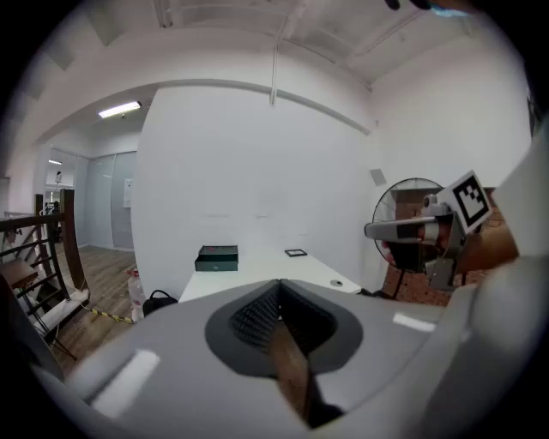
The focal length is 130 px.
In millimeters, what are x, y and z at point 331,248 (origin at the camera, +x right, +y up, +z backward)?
(530, -274, -1169)

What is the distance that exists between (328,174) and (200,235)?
3.774ft

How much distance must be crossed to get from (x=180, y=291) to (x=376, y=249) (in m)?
2.05

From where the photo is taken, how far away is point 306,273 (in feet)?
2.30

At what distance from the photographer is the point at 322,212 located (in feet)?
3.59

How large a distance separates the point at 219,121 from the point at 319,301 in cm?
111.0

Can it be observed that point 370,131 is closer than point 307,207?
No

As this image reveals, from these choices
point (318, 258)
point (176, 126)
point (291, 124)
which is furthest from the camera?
point (318, 258)

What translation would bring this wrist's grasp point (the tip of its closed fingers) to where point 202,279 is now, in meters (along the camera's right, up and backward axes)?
(-0.362, -0.235, -0.427)

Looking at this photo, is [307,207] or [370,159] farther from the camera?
[370,159]

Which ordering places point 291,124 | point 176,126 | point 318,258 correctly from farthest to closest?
1. point 318,258
2. point 291,124
3. point 176,126

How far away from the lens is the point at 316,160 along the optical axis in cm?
102.7

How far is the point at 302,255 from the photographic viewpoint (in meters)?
0.95

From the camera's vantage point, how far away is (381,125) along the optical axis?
116.6 centimetres

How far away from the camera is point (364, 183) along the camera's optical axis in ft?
4.10

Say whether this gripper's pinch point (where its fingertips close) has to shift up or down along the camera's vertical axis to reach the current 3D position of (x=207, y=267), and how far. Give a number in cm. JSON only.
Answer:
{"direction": "down", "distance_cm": 19.6}

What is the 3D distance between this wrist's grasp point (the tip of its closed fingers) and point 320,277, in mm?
643

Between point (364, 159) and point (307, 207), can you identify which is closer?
point (307, 207)

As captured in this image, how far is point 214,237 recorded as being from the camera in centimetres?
83.6

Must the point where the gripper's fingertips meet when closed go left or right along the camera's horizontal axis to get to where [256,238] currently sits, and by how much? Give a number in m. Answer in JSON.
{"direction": "left", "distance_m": 0.148}

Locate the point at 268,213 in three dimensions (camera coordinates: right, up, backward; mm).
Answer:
(-53, 43, -942)

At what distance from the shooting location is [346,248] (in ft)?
4.08

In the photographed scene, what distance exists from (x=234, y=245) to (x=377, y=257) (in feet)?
5.40

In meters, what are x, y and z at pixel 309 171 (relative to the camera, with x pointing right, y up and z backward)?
(0.273, 0.403, -1.014)

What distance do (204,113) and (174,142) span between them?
0.30 metres

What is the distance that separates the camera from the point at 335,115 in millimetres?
1044

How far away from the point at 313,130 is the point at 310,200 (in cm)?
63.4
